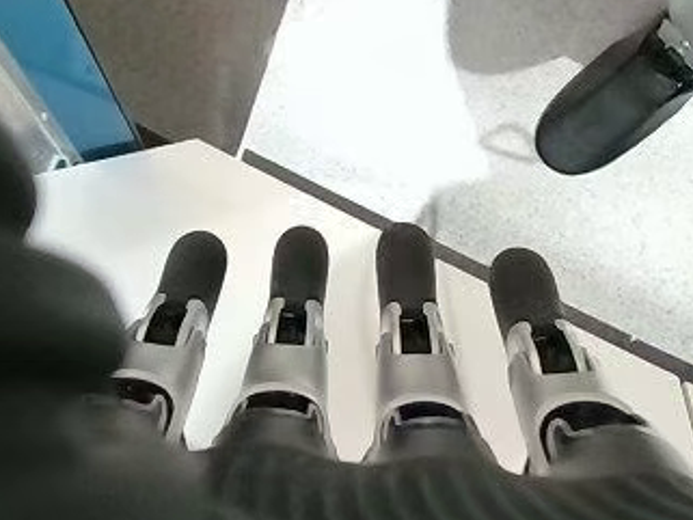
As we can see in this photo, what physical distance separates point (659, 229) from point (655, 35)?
0.145 meters

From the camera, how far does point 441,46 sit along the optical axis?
1.757ft

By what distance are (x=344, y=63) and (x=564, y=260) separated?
0.241 metres

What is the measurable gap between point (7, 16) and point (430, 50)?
0.316 m

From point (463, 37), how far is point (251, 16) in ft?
0.613

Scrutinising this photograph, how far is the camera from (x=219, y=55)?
607mm

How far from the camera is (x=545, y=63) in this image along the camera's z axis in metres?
0.515

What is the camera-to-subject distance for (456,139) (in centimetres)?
55.1

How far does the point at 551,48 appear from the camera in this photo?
1.672ft

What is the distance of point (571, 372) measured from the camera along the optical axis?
103mm

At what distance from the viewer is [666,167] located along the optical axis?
1.656 ft

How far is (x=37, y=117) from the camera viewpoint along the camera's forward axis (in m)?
0.393

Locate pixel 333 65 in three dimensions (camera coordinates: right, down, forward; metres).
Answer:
(-0.011, -0.166, 0.570)

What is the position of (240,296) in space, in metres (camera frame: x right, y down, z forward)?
(-0.059, 0.020, 0.375)

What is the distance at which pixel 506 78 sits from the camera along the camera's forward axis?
0.526 m

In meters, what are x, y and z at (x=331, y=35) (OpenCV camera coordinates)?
(-0.013, -0.190, 0.563)

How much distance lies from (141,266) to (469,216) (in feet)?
0.961

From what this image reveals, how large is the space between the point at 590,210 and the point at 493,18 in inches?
6.46
